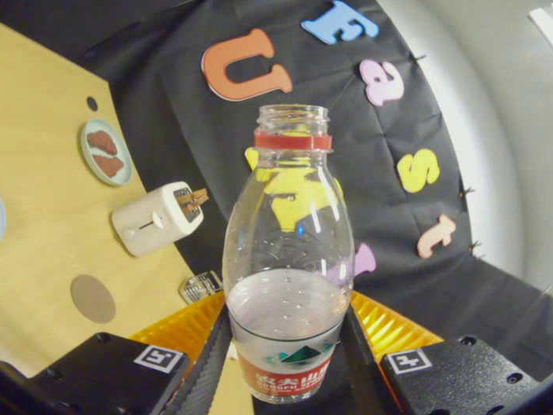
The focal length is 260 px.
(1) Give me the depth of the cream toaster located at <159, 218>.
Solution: 49.1 cm.
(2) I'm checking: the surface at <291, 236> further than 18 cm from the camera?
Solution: No.
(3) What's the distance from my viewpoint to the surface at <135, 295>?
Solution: 45.5 cm.
